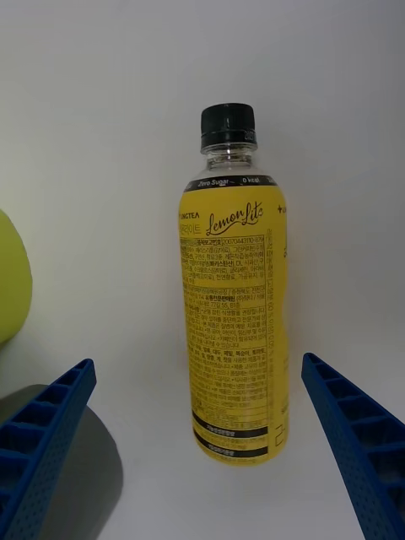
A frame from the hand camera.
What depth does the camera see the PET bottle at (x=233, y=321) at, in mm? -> Approximately 176 mm.
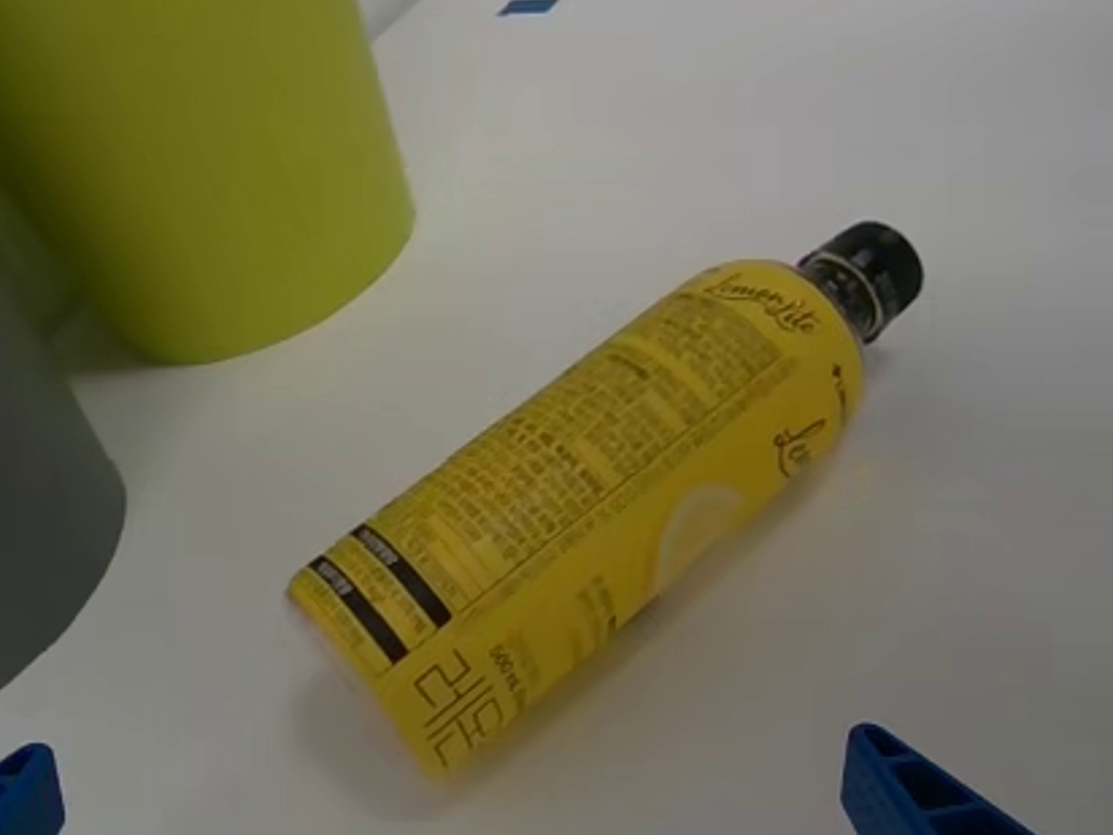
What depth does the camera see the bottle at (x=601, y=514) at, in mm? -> Approximately 260 mm.
